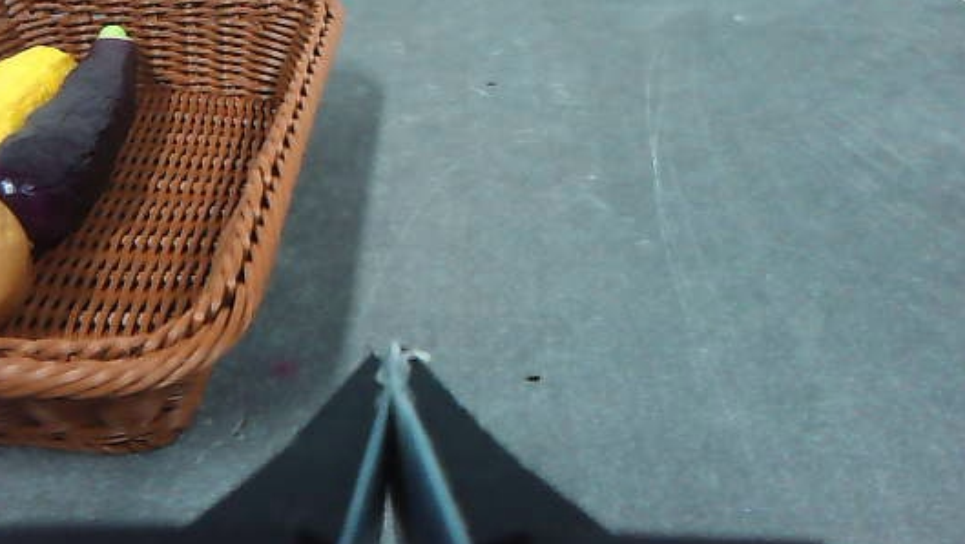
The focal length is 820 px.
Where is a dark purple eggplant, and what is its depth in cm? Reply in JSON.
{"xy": [48, 170], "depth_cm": 30.7}
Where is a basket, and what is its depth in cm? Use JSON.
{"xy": [145, 296], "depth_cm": 30.7}
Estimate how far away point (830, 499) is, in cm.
25.5
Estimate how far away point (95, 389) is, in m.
0.207
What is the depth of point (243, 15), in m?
0.436
